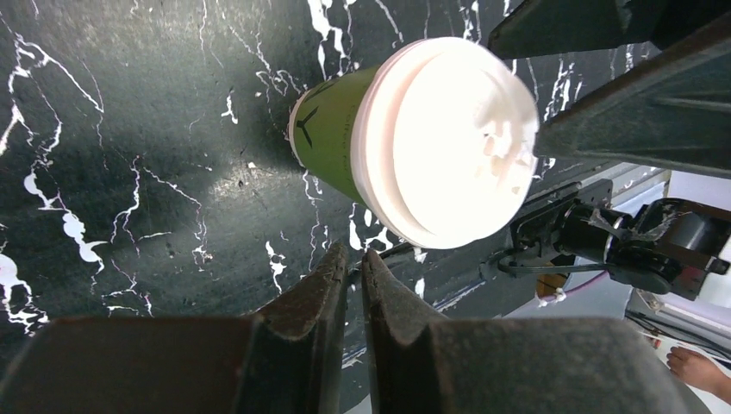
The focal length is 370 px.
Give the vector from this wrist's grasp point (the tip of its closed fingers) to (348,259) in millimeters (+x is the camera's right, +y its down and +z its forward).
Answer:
(-5, 20, 143)

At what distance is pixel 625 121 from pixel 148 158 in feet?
0.708

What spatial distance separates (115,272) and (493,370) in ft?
0.752

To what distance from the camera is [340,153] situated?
0.547 feet

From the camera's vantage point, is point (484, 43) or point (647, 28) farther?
point (484, 43)

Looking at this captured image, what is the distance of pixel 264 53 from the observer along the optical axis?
0.220 m

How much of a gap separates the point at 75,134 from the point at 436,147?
6.84 inches

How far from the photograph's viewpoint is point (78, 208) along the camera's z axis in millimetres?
189

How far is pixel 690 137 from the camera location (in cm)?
12.3

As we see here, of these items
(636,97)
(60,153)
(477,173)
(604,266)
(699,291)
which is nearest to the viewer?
(636,97)

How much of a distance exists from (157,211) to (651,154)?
23.1cm

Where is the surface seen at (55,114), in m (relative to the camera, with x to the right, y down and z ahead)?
(-0.144, -0.046, 0.175)

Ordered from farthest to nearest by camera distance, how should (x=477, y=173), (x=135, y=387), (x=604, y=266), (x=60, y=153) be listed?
(x=604, y=266), (x=60, y=153), (x=477, y=173), (x=135, y=387)

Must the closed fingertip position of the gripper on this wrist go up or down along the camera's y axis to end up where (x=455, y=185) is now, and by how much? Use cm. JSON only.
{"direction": "up", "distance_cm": 2.8}

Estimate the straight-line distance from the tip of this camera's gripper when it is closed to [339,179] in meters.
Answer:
0.048

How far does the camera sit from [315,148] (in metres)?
0.198

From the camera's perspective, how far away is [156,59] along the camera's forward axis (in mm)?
191

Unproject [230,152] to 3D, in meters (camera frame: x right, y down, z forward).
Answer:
(-0.077, -0.035, 0.223)

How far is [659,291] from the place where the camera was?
35.3 centimetres

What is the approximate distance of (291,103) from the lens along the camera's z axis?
0.775 ft

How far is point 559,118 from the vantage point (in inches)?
4.92

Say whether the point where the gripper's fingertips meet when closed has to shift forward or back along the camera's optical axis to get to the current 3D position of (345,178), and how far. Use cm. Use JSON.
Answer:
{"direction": "forward", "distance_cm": 2.1}

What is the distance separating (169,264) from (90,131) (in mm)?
83

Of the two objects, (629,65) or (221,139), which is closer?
(221,139)

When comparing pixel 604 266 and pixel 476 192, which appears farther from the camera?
pixel 604 266

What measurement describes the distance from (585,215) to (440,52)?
0.357 meters

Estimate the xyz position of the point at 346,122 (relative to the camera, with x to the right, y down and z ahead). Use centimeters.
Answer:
(-0.5, -3.8, 16.2)
